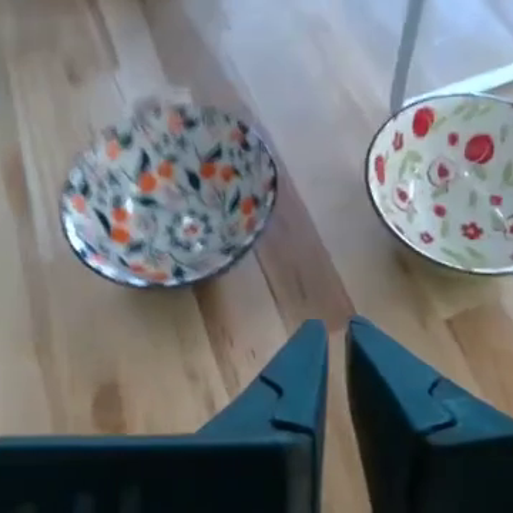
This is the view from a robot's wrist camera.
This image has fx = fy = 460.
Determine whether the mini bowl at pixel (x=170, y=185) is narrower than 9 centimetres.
no

